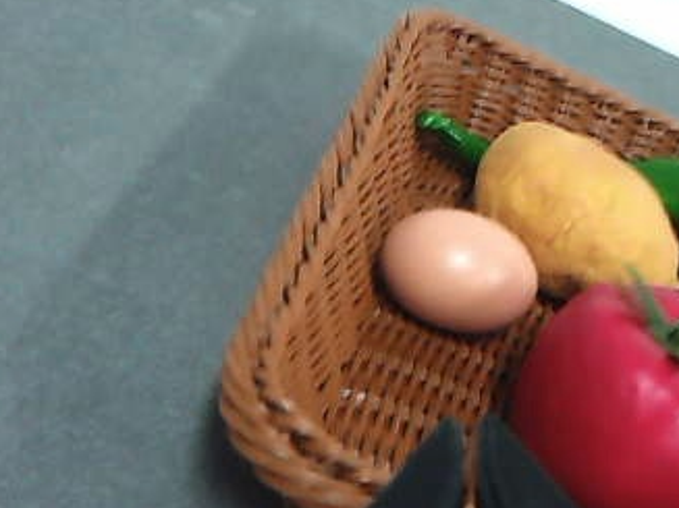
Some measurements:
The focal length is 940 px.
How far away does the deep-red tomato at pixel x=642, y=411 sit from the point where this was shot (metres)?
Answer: About 0.262 m.
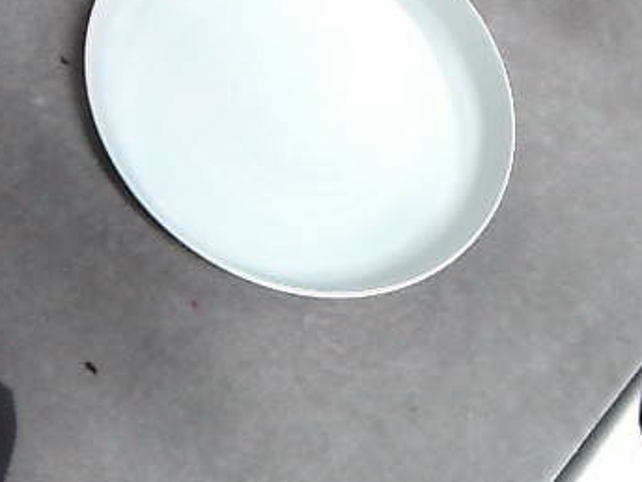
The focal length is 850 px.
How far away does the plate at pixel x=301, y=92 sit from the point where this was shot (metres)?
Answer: About 0.366 m.
